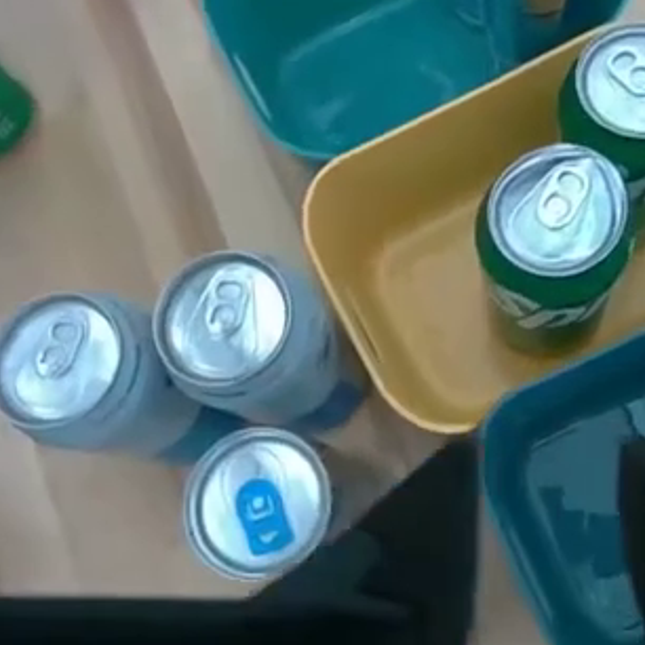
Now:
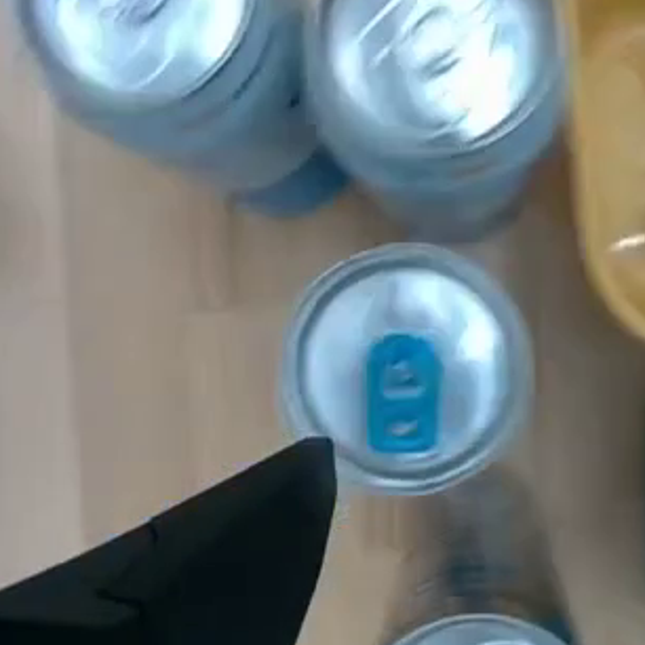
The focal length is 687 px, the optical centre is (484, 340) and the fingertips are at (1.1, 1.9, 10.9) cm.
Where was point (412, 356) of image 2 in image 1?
[260, 492]
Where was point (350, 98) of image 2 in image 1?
[190, 364]
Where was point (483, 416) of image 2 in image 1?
[313, 510]
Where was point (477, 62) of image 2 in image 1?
[252, 321]
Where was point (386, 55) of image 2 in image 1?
[203, 335]
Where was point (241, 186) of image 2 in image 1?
[160, 447]
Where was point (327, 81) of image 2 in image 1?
[174, 359]
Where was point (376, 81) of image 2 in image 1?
[201, 350]
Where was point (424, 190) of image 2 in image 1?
[252, 400]
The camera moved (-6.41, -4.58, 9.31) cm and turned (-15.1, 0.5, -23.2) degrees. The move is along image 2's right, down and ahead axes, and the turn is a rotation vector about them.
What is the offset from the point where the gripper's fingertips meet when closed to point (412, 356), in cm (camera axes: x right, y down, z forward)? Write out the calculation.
Match in image 1: (260, 492)
Lens distortion: small
Without the rotation = (260, 492) rotated by (15.1, -0.5, 23.2) degrees = (249, 213)
Shift in x = 249 - 412 = -163 px
Pixels from centre = 249 - 484 = -235 px
Depth = (focal length * move right - pixels from centre * move ahead) / shift = (687 * (-6.41) - (-235) * 9.31) / (-163) = (-4403.67 - (-2187.85)) / (-163) = -2215.82 / (-163) = 13.6 cm
Right of the camera = (x - centre x) * depth / focal length = (412 - 484) * 13.6 / 687 = -1.4 cm
Down from the camera = (y - centre y) * depth / focal length = (356 - 340) * 13.6 / 687 = 0.3 cm
Offset = (right, down, depth) - fingertips = (-1.4, 0.3, 13.6) - (1.1, 1.9, 10.9) = (-2.5, -1.6, 2.7) cm
Would closing now pinch that exact spot? no
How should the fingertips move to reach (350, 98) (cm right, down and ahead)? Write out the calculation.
Match in image 1: (190, 364)
Lens distortion: small
Without the rotation = (190, 364) rotated by (15.1, -0.5, 23.2) degrees = (221, 57)
Shift in x = 221 - 350 = -129 px
Pixels from centre = 221 - 484 = -263 px
Depth = (focal length * move right - pixels from centre * move ahead) / shift = (687 * (-6.41) - (-263) * 9.31) / (-129) = (-4403.67 - (-2448.53)) / (-129) = -1955.14 / (-129) = 15.2 cm
Right of the camera = (x - centre x) * depth / focal length = (350 - 484) * 15.2 / 687 = -3.0 cm
Down from the camera = (y - centre y) * depth / focal length = (98 - 340) * 15.2 / 687 = -5.4 cm
Offset = (right, down, depth) - fingertips = (-3.0, -5.4, 15.2) - (1.1, 1.9, 10.9) = (-4.1, -7.3, 4.3) cm
Would closing now pinch that exact spot? no
